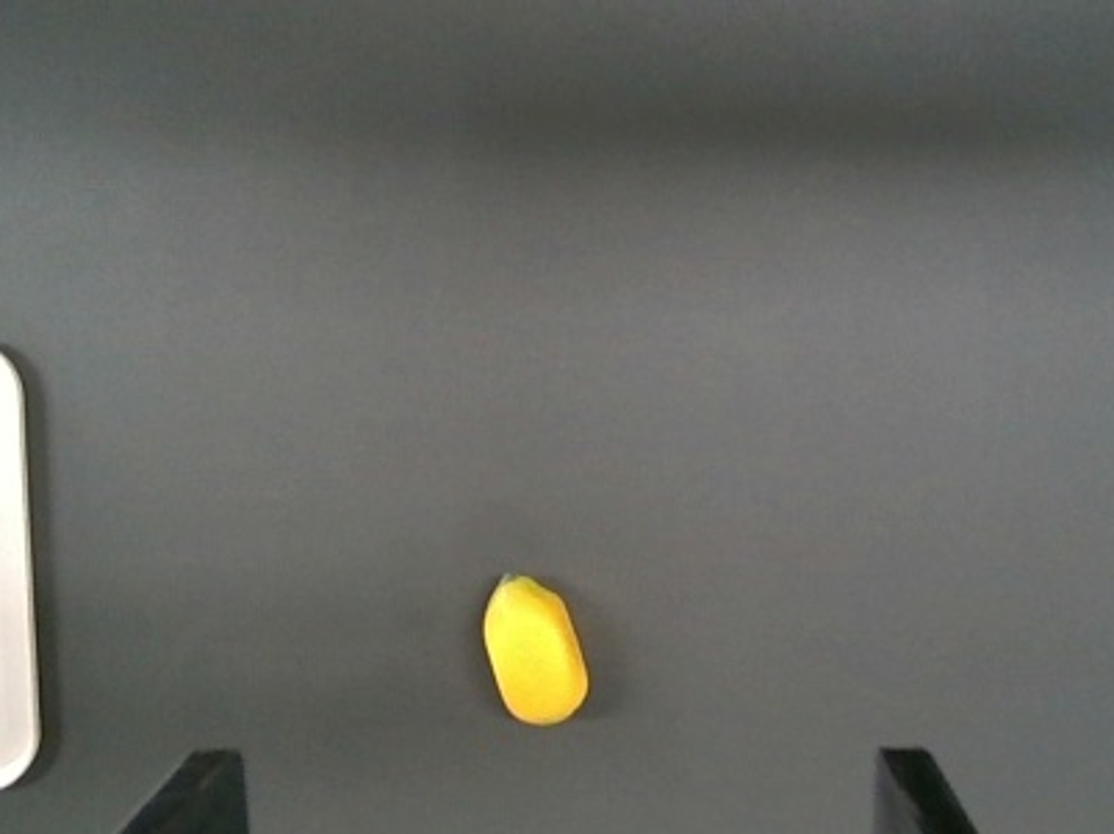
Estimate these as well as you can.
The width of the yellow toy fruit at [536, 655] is five centimetres.
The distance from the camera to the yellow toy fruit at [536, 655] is fifty-eight centimetres.
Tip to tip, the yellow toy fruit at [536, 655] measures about eight centimetres.
